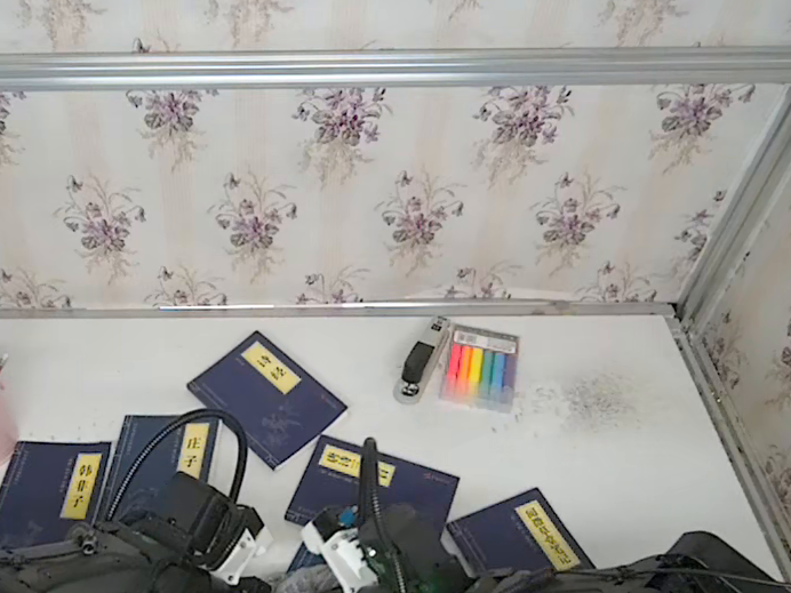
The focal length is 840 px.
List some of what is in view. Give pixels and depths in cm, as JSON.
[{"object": "grey black stapler", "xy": [420, 370], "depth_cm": 110.1}, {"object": "clear box of highlighters", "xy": [480, 367], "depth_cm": 115.9}]
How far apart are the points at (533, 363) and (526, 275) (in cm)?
16.1
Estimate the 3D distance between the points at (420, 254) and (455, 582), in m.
0.619
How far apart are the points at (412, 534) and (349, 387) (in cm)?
41.9
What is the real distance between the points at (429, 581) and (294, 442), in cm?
36.9
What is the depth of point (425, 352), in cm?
112.6
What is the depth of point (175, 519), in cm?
77.2
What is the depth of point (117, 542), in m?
0.691
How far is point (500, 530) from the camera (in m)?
1.001
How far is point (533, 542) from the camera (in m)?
0.989
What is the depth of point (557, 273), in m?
1.260
